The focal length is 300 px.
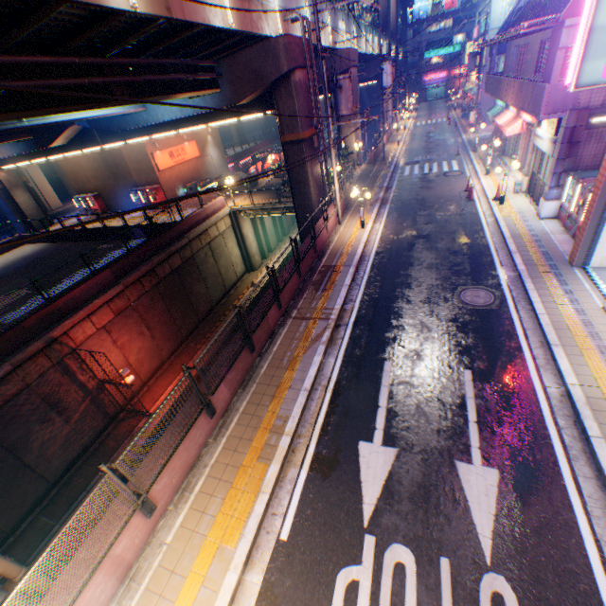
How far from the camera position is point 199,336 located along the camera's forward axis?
22.0 metres

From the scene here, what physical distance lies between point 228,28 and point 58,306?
1382 cm

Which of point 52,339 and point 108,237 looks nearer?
point 52,339

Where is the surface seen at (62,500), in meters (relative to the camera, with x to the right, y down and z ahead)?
(-10.90, 8.93, 13.70)

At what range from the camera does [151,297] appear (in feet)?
61.5

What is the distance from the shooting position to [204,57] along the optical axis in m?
15.1

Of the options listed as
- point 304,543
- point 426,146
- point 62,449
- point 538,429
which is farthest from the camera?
point 426,146

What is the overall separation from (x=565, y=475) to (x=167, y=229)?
21.6 meters

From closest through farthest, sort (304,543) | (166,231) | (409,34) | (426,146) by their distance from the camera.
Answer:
(304,543) < (166,231) < (426,146) < (409,34)

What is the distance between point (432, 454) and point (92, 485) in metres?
15.4

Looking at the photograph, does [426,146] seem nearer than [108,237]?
No

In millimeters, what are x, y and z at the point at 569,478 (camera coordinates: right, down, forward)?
(5220, 3440, 5934)

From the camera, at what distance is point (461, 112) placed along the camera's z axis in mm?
47719

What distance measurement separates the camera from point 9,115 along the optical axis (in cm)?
844

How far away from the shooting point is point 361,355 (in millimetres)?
9602

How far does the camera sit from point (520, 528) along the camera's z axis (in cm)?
545

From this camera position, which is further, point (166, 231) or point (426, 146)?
point (426, 146)

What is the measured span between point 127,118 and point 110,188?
50.2 ft

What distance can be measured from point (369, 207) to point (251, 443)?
16.8 m

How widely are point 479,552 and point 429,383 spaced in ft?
12.3

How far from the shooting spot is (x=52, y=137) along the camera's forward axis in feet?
71.8

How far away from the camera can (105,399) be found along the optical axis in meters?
16.3

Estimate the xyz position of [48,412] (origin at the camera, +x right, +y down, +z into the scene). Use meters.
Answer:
(-11.58, 4.98, 13.80)
